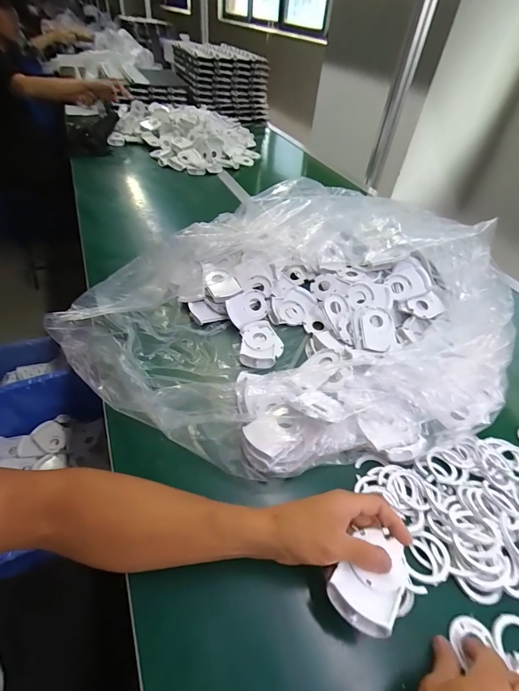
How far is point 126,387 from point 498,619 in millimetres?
497

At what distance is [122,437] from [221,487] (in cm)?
15.6

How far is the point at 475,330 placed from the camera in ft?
1.709

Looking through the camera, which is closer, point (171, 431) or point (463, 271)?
point (171, 431)

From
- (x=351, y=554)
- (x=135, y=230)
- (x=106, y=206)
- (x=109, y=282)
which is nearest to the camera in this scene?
(x=351, y=554)

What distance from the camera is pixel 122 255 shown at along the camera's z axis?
0.801 m

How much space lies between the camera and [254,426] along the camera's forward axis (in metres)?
0.446

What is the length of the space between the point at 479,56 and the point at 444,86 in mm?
129

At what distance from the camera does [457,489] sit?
1.379 feet

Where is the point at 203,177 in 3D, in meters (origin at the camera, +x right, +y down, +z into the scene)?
(-0.197, -0.589, 1.182)

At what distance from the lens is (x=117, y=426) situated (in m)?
0.470

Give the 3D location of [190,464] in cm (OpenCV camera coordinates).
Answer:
(-8.9, 15.5, 43.7)

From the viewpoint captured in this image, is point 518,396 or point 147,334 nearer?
point 147,334

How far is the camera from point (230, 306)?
2.013ft

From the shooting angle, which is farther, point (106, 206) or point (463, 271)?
point (106, 206)

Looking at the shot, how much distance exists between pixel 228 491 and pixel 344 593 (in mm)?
172

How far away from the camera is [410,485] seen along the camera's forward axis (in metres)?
0.424

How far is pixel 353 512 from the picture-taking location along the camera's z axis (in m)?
0.338

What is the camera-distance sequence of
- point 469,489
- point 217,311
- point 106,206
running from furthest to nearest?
point 106,206
point 217,311
point 469,489

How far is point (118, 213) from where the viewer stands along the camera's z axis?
3.024 feet

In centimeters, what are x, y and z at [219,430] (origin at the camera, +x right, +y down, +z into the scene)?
(-5.5, 11.6, 45.9)

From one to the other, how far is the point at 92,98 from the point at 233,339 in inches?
72.85

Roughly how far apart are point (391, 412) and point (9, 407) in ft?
2.967
